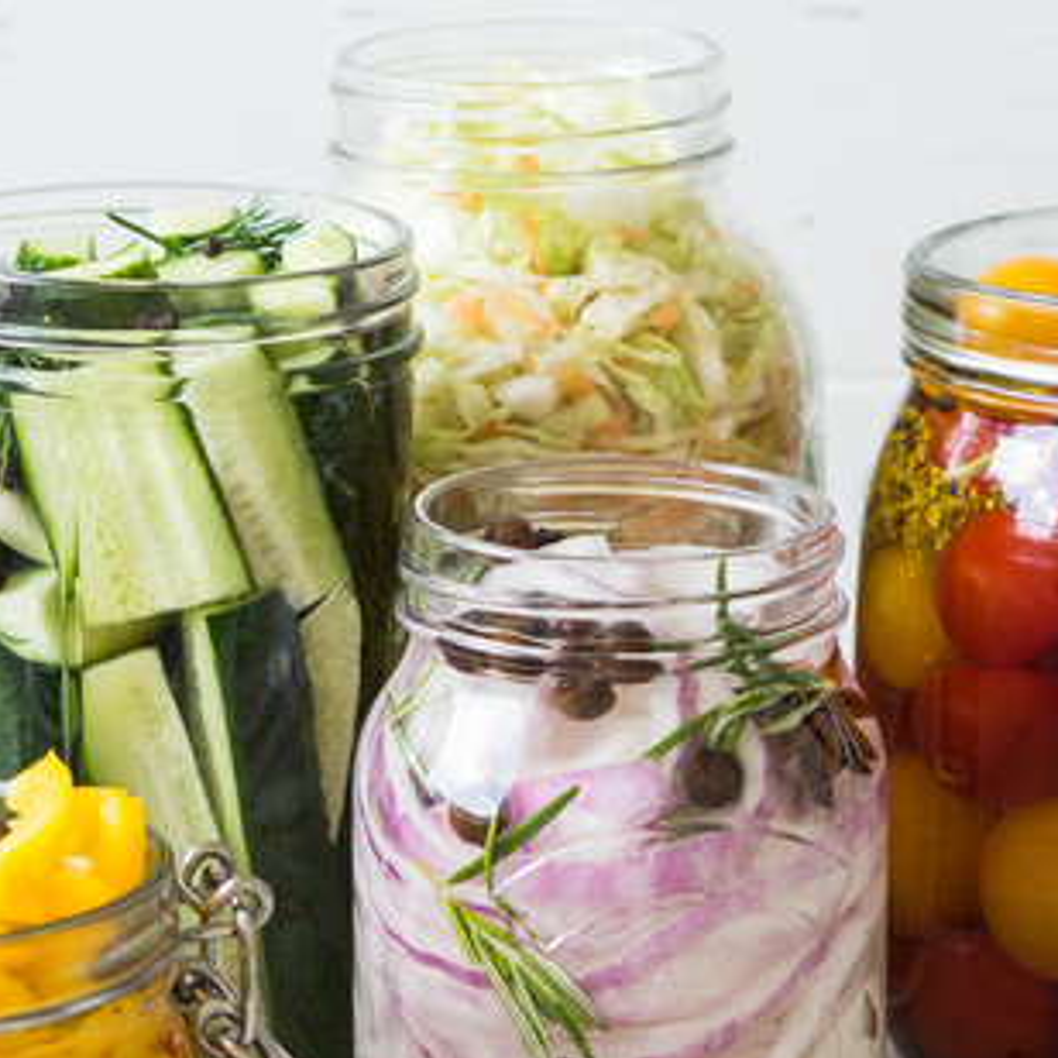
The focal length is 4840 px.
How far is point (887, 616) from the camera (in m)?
0.840
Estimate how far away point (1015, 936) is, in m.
0.831
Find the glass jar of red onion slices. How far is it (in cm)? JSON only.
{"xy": [623, 894], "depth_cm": 75.2}
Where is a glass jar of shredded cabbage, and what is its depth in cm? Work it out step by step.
Pixel: (575, 249)
Endpoints: (413, 32), (808, 479)
Span in pixels = √((808 - 413)² + (479 - 32)²) = 597 px
Physical span ≈ 10.5 cm
Distance = focal length × physical span / span in pixels = 4840 × 10.5 / 597 = 85.1 cm
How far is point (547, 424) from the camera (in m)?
0.834
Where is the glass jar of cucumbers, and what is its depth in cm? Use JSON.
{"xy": [173, 547], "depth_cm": 78.5}
